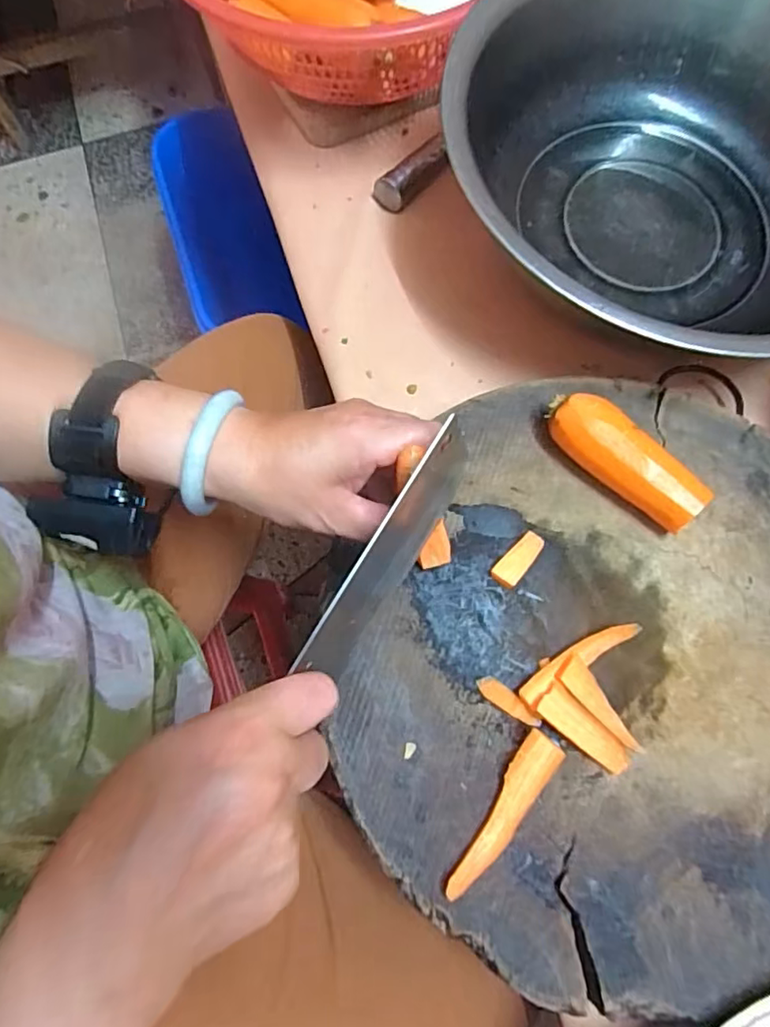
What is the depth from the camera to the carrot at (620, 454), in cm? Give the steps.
Edge pixels: (555, 400), (693, 520)
Real size across the view: about 11.8 cm
Size in the image = sqrt((693 - 555)^2 + (520 - 400)^2) = 183 px
Focal length: about 570 px
Distance = focal length * real size / size in the image = 570 * 11.8 / 183 = 36.8 cm
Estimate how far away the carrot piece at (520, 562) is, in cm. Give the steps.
Edge pixels: (539, 535), (498, 584)
Real size across the view: about 4.1 cm
Size in the image = sqrt((539 - 498)^2 + (584 - 535)^2) = 64 px
Distance = focal length * real size / size in the image = 570 * 4.1 / 64 = 36.5 cm
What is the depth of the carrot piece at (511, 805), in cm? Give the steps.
Edge pixels: (551, 739), (446, 898)
Real size across the view: about 10.6 cm
Size in the image = sqrt((551 - 446)^2 + (898 - 739)^2) = 191 px
Distance = focal length * real size / size in the image = 570 * 10.6 / 191 = 31.6 cm
